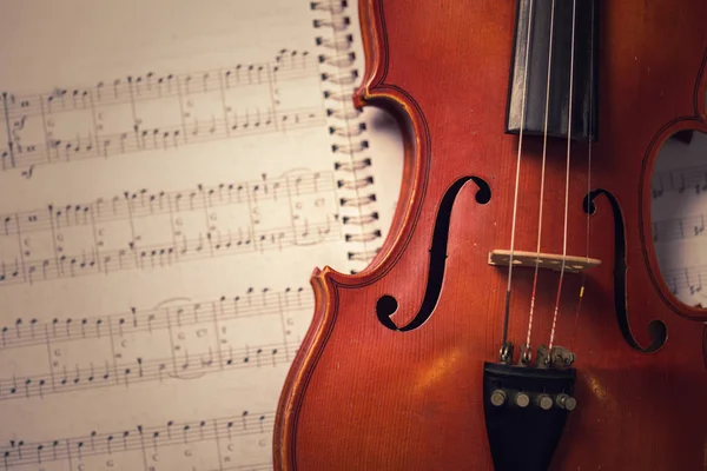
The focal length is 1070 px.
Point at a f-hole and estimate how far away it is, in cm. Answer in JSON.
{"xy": [620, 279], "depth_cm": 47.6}
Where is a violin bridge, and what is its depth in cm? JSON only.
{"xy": [542, 260], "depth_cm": 45.9}
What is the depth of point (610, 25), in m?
0.486
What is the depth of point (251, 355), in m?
0.551
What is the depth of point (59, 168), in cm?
55.7
